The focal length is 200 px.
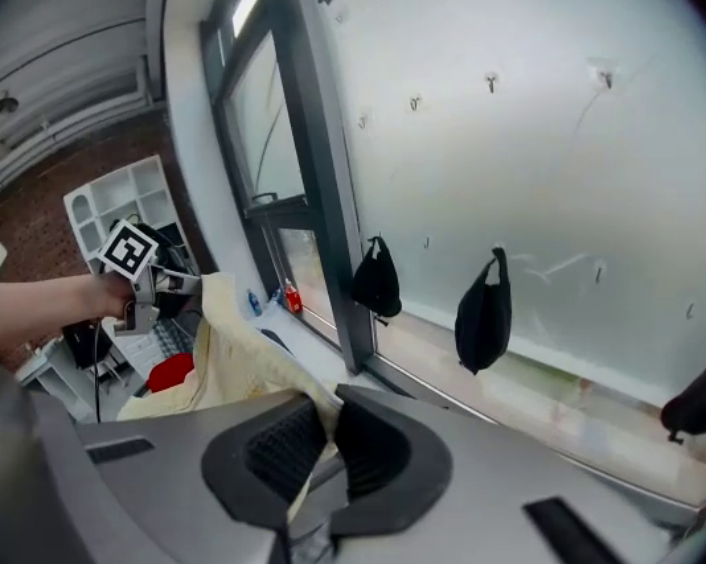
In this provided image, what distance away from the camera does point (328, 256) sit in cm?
61.1

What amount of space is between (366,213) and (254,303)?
115.3 cm

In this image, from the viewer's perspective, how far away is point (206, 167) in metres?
0.96

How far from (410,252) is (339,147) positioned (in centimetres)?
35.2

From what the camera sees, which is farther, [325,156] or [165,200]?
[165,200]

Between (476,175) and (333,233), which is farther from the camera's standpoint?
(333,233)

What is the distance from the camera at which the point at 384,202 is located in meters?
0.51

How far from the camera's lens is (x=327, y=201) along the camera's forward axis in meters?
0.53

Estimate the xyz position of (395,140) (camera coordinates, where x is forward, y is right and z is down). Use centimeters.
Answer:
(40.1, 10.2, -32.0)

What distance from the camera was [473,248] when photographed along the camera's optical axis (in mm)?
387

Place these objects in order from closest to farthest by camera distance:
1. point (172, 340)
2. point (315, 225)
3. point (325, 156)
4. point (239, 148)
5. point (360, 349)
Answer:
point (325, 156) < point (315, 225) < point (360, 349) < point (239, 148) < point (172, 340)

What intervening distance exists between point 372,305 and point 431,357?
285 millimetres

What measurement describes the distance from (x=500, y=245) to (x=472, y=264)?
2.89 inches

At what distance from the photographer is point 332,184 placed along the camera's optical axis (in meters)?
0.52

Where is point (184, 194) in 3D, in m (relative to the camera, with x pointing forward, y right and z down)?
(1.657, -1.810, -0.979)

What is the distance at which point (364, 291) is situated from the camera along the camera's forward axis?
0.61 m

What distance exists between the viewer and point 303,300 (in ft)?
4.27

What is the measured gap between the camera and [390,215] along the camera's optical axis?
50.9 centimetres

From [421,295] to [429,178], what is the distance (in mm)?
295

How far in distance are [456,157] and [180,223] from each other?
2.23 meters

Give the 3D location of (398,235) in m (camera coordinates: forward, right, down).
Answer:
(0.517, 0.120, -0.121)

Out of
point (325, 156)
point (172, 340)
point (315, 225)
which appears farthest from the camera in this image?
point (172, 340)
